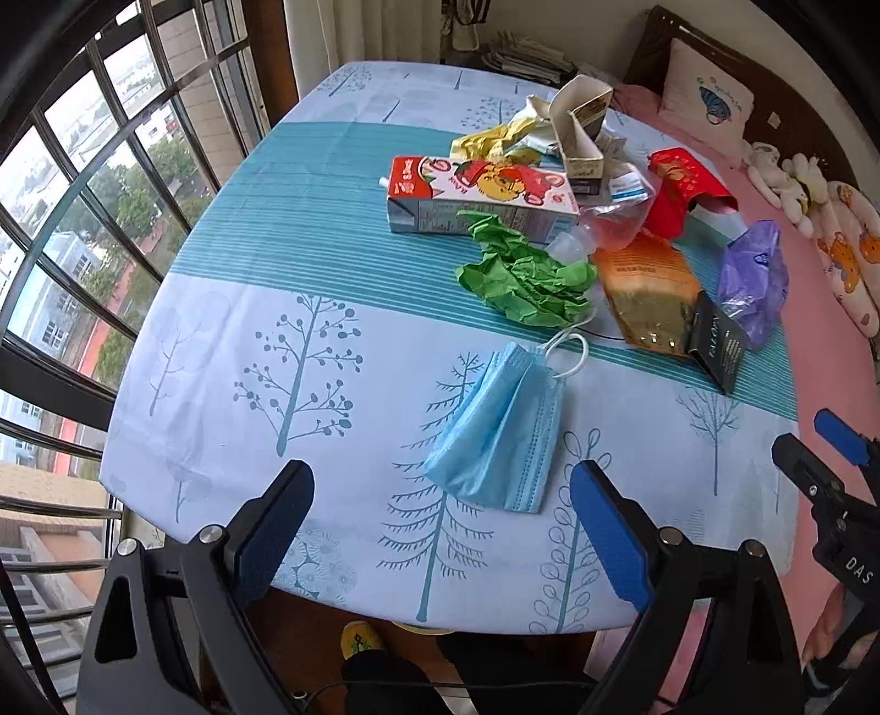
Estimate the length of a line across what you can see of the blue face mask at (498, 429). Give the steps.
Actual size ≈ 8.7 cm
Opposite edges: (475, 505), (524, 348)
Size in pixels = sqrt((524 - 475)^2 + (505 - 348)^2) = 164 px
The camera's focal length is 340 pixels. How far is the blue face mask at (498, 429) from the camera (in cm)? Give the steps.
Depth = focal length * actual size / size in pixels = 340 * 8.7 / 164 = 18.0 cm
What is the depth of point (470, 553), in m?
0.170
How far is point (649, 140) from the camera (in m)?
0.348
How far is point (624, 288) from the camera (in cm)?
21.2
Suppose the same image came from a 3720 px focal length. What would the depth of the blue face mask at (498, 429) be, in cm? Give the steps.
Depth = focal length * actual size / size in pixels = 3720 * 8.7 / 164 = 197.3 cm
